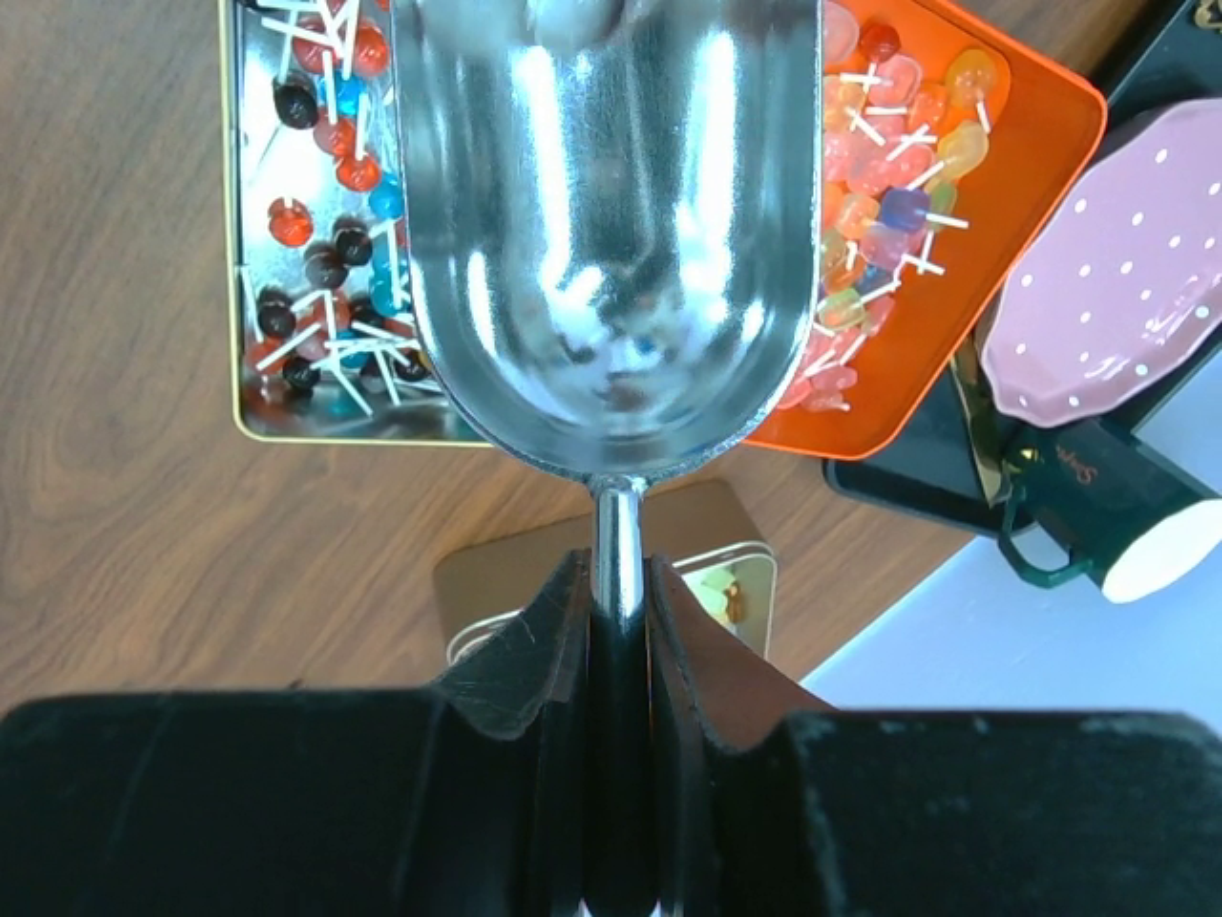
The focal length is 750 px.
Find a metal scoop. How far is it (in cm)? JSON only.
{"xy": [613, 195], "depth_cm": 11.0}
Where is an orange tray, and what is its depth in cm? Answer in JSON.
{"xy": [1051, 115], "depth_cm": 31.5}
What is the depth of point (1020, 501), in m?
0.50
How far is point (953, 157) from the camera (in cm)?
33.9
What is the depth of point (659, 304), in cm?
11.4
